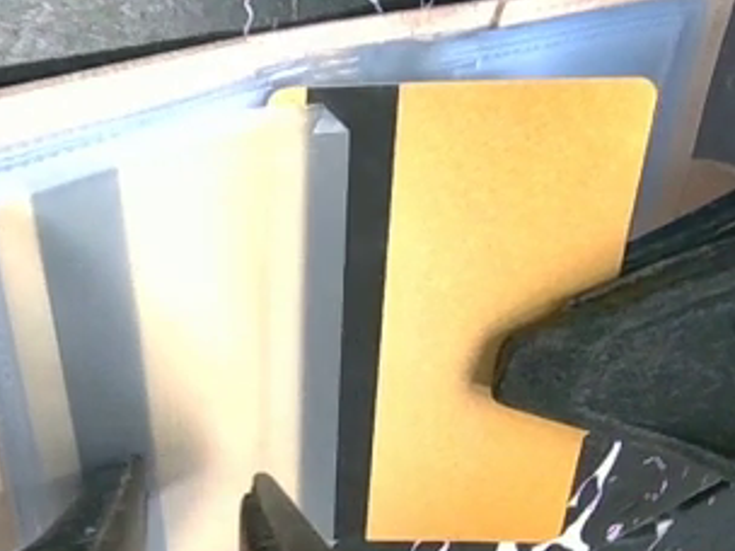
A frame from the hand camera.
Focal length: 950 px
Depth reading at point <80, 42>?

11.9 centimetres.

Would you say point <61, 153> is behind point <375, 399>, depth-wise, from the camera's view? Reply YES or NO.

NO.

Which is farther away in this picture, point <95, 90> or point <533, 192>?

Point <533, 192>.

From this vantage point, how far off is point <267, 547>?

11.4 centimetres.

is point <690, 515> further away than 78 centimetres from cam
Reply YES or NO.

NO.

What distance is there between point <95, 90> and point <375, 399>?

7.1 centimetres.

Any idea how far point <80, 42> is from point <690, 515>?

25.9 centimetres.

